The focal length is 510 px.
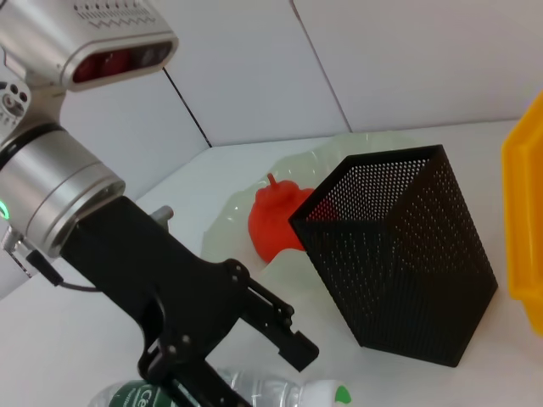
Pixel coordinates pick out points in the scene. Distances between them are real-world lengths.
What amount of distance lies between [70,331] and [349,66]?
46.2 centimetres

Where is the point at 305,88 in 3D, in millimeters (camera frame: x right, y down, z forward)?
(40, -163, 723)

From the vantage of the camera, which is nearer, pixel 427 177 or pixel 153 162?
pixel 427 177

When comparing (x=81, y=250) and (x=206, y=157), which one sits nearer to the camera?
(x=81, y=250)

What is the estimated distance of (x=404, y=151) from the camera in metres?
0.317

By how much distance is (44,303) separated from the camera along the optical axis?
730mm

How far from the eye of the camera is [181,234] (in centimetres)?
70.1

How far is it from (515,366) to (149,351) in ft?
0.646

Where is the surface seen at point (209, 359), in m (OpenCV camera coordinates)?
(-0.056, 0.128, 0.428)

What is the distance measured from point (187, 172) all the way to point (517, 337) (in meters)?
0.739

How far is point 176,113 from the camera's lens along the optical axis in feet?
3.269

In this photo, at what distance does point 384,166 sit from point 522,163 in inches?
4.10

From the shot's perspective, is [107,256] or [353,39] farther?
[353,39]

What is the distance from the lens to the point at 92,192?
0.239 meters

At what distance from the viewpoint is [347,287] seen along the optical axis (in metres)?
0.317

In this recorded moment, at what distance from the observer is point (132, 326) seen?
54.2 centimetres

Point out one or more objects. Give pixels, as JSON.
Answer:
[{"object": "pale green glass plate", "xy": [233, 225]}]

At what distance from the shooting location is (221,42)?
2.605 feet
